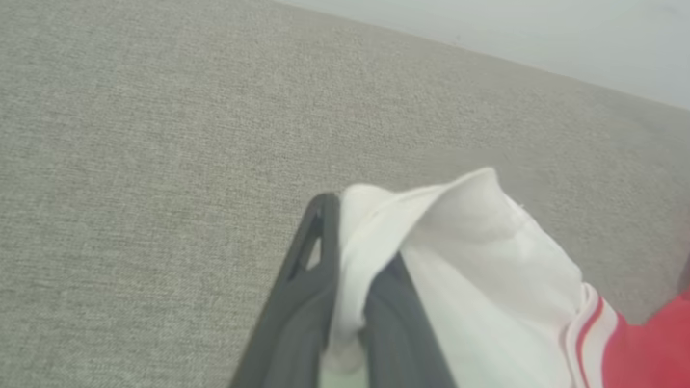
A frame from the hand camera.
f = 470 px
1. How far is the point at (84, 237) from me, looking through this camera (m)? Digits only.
0.190
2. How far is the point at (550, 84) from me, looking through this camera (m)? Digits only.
0.449
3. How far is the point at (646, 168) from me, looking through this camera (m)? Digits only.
0.369
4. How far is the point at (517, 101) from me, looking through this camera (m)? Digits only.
0.388
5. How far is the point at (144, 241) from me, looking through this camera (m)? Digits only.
0.196
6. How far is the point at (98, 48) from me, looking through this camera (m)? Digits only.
0.277
